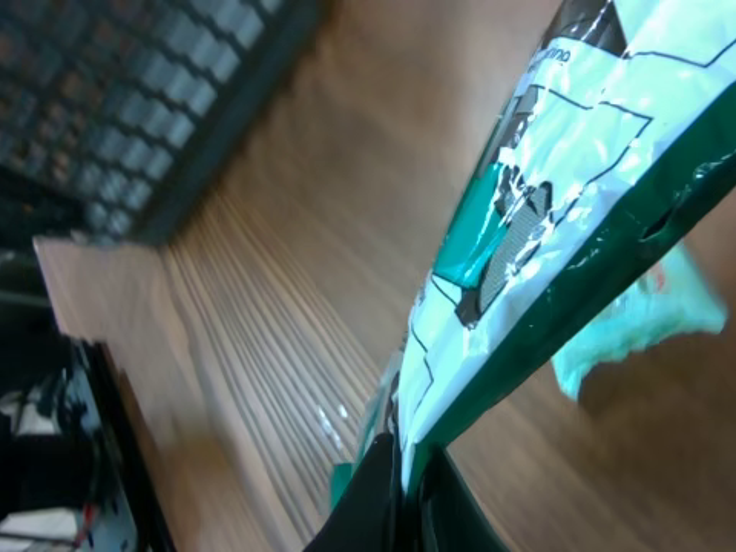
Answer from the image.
camera-to-surface at (391, 508) distance (m) = 0.066
camera-to-surface at (101, 414) distance (m) = 0.470
camera-to-surface at (25, 31) distance (m) = 0.354
